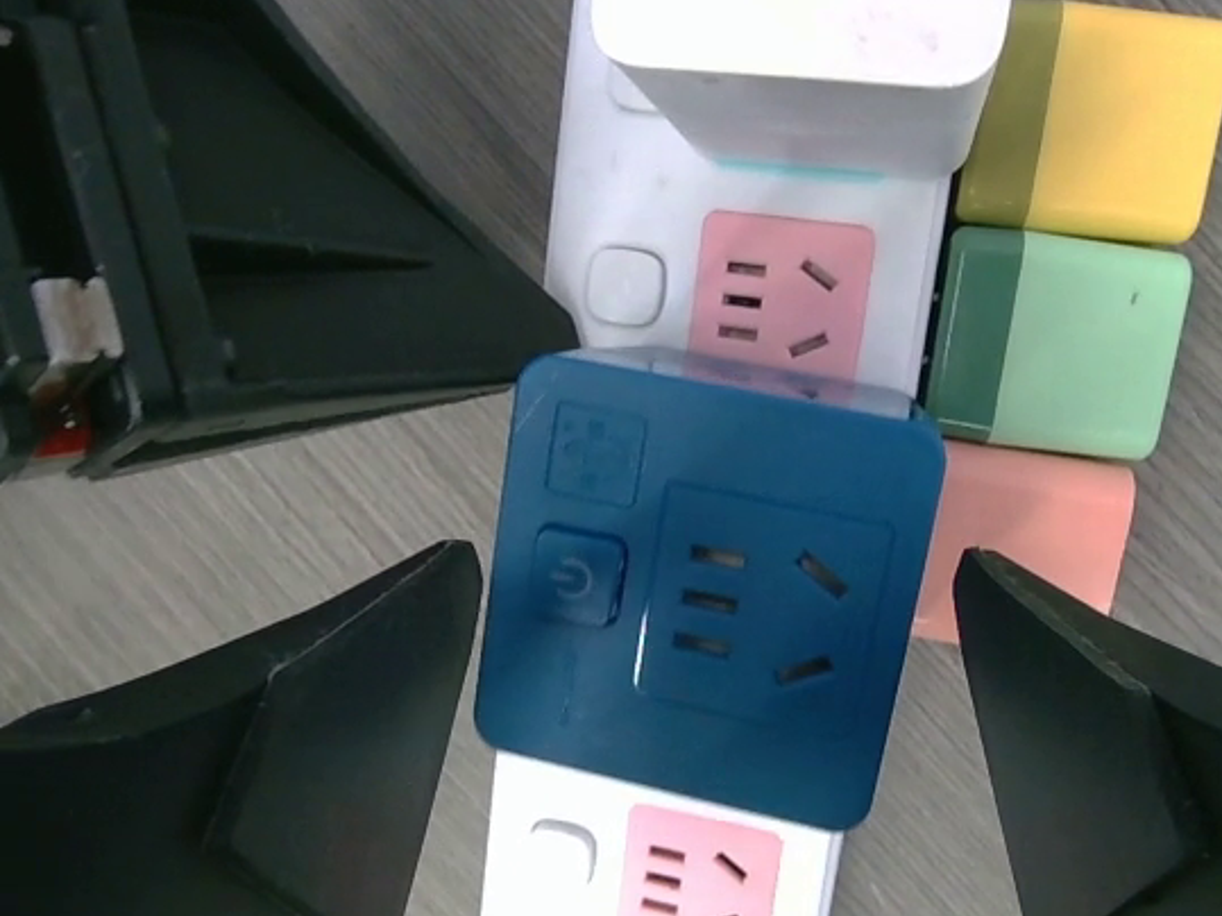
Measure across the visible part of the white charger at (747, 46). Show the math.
True span ≈ 5.1 cm
Endpoints: (601, 46), (1000, 46)
Span in the image = 1000 − 601 = 399 px
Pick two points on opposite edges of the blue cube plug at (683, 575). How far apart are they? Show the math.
True span ≈ 5.8 cm
Endpoints: (496, 538), (910, 620)
Span in the image = √((910 − 496)² + (620 − 538)²) = 422 px
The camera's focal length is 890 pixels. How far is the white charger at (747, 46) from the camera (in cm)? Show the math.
Distance from the camera = focal length × true span ÷ span in the image = 890 × 5.1 ÷ 399 = 11.4 cm
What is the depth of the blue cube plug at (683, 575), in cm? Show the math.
Distance from the camera = focal length × true span ÷ span in the image = 890 × 5.8 ÷ 422 = 12.2 cm
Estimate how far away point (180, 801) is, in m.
0.070
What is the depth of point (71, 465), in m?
0.128
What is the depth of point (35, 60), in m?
0.101
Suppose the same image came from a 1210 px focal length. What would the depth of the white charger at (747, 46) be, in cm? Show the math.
Distance from the camera = focal length × true span ÷ span in the image = 1210 × 5.1 ÷ 399 = 15.5 cm
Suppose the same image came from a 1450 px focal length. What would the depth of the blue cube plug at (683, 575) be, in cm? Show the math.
Distance from the camera = focal length × true span ÷ span in the image = 1450 × 5.8 ÷ 422 = 19.9 cm
